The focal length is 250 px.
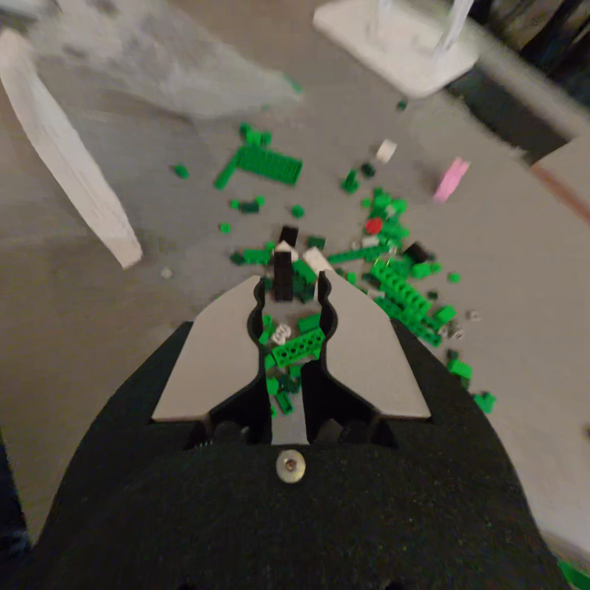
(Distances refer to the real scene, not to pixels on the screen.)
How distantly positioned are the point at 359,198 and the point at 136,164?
0.24 metres

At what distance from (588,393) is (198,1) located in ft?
2.22

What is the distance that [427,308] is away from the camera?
0.23 meters

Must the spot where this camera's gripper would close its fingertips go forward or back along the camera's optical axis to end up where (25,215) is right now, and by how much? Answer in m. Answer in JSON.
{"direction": "forward", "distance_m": 0.082}

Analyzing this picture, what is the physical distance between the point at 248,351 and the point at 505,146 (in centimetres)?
44.7

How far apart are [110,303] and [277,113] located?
0.28 m

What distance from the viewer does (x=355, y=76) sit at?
1.134 ft

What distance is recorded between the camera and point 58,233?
8.80 inches

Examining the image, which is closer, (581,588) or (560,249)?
(581,588)

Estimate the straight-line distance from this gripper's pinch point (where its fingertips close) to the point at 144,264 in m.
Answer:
0.16

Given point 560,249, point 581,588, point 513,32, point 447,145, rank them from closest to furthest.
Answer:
point 581,588
point 560,249
point 447,145
point 513,32

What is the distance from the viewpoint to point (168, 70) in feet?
0.49

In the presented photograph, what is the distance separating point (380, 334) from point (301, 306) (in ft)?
0.46

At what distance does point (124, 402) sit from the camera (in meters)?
0.07

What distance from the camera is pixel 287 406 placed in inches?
7.62

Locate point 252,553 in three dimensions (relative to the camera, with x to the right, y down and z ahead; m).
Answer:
(-0.007, 0.041, 0.039)

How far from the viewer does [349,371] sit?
0.07 m

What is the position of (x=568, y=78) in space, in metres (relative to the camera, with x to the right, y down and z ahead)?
(1.405, -1.112, 1.269)

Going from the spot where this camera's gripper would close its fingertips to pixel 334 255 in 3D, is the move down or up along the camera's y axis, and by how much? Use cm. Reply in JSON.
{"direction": "up", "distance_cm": 2.8}

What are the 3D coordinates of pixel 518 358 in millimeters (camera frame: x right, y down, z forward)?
(204, 58, 226)

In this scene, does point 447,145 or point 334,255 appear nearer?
point 334,255

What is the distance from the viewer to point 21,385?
0.18 meters

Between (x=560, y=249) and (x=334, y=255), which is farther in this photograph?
(x=560, y=249)

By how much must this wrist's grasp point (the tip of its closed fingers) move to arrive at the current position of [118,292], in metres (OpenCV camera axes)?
(-0.149, 0.007, 0.067)

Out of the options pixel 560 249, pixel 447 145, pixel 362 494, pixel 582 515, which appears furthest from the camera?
pixel 447 145

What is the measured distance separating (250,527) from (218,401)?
0.03 metres

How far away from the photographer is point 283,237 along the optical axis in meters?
0.24
